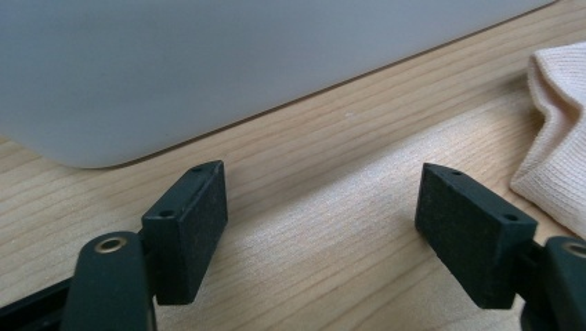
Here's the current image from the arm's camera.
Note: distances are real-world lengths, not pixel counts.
straight-line distance the point at (x=206, y=141) to the point at (x=295, y=268)	6.1 centimeters
the point at (x=264, y=259) distance from viewpoint	9.9 centimeters
the point at (x=159, y=130) distance from lens	10.6 centimeters
depth at the point at (x=331, y=277)	9.7 centimeters
